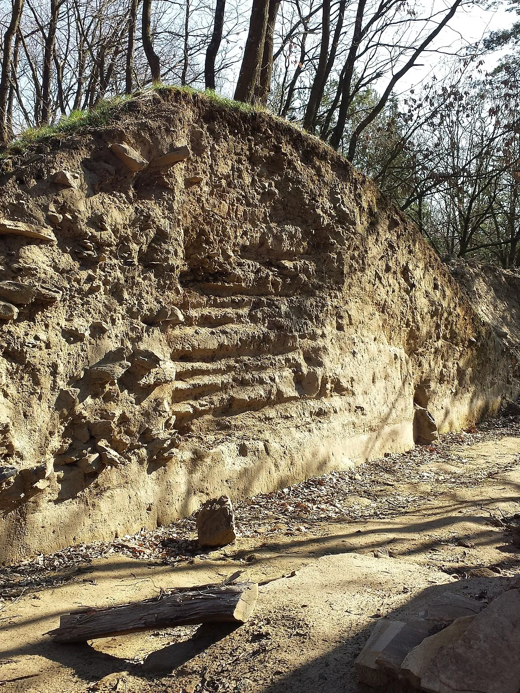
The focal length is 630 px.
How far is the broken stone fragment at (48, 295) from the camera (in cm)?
461.3
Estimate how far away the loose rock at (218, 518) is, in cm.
482.4
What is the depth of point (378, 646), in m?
2.71
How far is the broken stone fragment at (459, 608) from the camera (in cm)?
291.0
